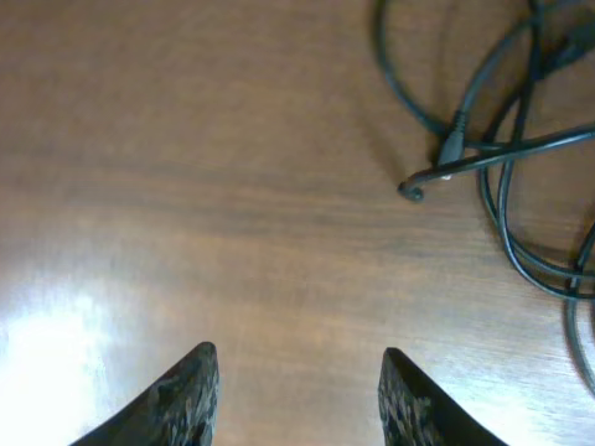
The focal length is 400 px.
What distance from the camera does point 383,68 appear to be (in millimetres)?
253

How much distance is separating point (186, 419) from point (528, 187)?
0.27 metres

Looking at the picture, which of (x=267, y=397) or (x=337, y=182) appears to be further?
(x=267, y=397)

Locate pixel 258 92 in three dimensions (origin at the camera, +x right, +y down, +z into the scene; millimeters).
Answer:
(-25, -84, 261)

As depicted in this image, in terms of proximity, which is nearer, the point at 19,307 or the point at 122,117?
the point at 122,117

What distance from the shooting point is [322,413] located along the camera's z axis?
30.8cm

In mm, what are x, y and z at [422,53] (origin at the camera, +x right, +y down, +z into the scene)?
(79, -107, 251)

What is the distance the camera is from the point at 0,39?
261mm

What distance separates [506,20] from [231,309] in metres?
0.26

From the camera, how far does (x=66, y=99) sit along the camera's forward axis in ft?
0.88

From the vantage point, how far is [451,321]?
0.945ft

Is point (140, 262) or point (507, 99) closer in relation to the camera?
point (507, 99)

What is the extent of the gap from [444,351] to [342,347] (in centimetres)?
7.5

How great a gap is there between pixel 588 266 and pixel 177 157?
0.965ft

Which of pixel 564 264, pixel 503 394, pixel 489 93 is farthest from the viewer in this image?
pixel 503 394

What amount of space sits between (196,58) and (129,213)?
11.4 cm

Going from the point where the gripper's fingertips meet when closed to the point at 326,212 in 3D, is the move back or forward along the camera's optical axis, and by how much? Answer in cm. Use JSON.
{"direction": "forward", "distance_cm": 18.0}

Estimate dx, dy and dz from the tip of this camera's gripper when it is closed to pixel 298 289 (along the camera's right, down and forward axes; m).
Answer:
(-0.001, 0.013, 0.193)

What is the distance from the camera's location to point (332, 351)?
297 mm

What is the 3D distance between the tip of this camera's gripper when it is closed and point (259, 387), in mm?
231

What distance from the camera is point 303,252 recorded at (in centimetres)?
28.2

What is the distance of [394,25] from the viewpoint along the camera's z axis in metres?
0.25

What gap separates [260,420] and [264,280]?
0.379ft

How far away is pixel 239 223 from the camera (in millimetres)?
279

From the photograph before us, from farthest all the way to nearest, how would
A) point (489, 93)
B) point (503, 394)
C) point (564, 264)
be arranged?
1. point (503, 394)
2. point (564, 264)
3. point (489, 93)

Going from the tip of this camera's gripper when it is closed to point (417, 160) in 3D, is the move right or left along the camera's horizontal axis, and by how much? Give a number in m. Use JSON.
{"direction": "right", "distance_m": 0.078}

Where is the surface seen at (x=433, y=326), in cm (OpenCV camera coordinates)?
(9.9, 7.5, 28.9)
